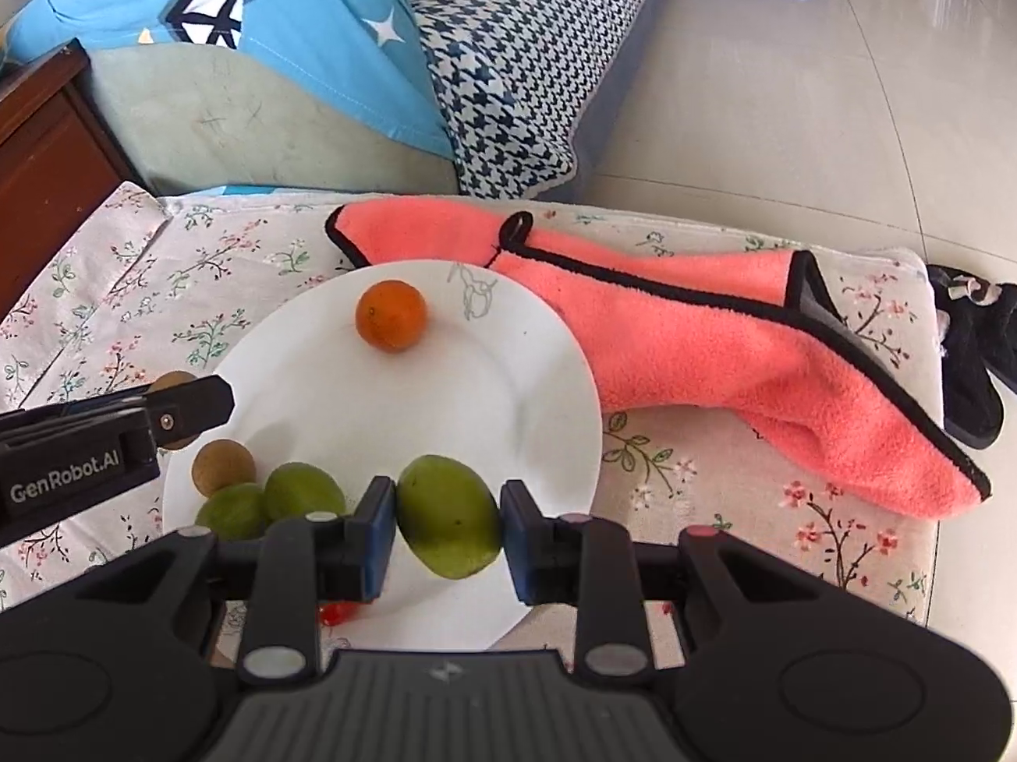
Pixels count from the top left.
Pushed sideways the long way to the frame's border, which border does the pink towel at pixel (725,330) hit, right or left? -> left
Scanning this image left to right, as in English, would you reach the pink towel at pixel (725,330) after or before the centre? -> after
